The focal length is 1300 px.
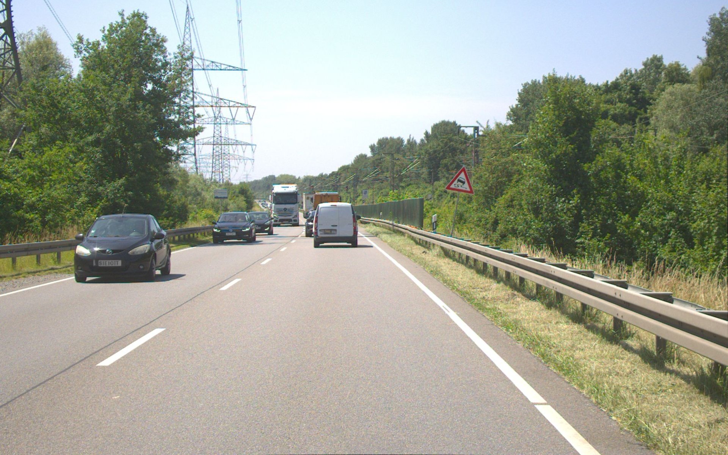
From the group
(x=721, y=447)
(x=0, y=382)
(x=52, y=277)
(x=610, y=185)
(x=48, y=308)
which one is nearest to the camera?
(x=721, y=447)

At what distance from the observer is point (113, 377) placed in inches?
450

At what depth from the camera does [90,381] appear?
1124cm

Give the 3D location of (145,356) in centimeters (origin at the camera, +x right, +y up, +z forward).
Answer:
(-217, -133, 1301)

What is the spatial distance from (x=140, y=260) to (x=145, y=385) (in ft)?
56.7

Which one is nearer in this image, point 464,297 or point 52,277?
point 464,297

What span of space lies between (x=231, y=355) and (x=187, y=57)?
4933cm

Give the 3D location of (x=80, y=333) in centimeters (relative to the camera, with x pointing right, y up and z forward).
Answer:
(-337, -132, 1558)

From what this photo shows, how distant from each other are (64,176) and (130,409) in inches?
1635

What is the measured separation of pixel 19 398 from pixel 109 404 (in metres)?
0.88

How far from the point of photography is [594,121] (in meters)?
39.4

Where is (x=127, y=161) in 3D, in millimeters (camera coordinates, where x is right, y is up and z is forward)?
(-10359, 2697, 57572)

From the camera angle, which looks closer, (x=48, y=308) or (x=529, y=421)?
(x=529, y=421)

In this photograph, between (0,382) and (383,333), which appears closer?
(0,382)

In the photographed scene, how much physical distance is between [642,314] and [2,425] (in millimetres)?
5711

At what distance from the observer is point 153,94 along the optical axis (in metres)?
58.5

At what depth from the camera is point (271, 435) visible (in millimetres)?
8577

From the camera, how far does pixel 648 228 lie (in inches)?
1454

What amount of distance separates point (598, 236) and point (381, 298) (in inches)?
494

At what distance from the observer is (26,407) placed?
31.7 feet

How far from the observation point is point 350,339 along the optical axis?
14565 mm

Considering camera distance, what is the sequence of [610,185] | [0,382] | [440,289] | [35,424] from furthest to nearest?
1. [610,185]
2. [440,289]
3. [0,382]
4. [35,424]

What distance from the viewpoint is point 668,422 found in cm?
882
